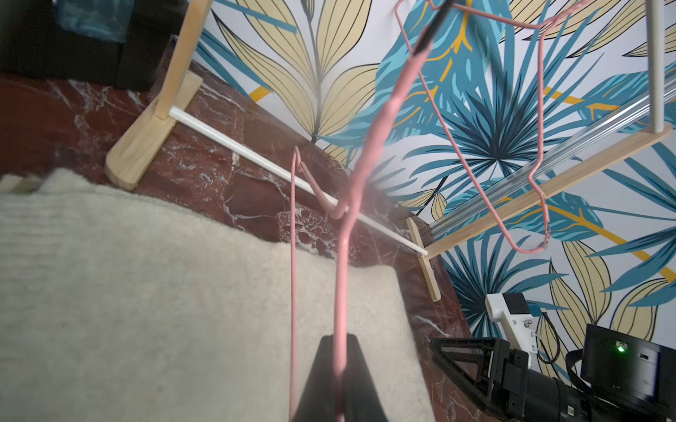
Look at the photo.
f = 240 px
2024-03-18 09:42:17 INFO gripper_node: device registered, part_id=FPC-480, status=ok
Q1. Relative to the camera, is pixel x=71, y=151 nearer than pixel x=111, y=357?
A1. No.

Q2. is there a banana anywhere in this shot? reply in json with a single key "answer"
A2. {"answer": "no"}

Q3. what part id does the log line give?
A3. the part id in the log is FPC-480.

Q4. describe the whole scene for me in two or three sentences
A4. a pink wire hanger is up close in front of the camera, above a cream fuzzy cloth on a dark red marbled surface. behind it is a rack with wooden ends and white rods, with another pink hanger on it. the backdrop is a leafy pattern in blue, cream and yellow, and there's some black and white robotic gear at the lower right.

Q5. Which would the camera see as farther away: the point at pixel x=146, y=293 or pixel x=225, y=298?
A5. Pixel x=225, y=298.

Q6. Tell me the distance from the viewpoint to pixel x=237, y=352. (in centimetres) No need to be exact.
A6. 20cm.

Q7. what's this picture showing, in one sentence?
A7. it's a close view of a pink wire hanger over a cream cloth, with a wood and white rod rack and a leafy patterned backdrop behind.

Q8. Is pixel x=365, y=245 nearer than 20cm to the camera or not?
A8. No.

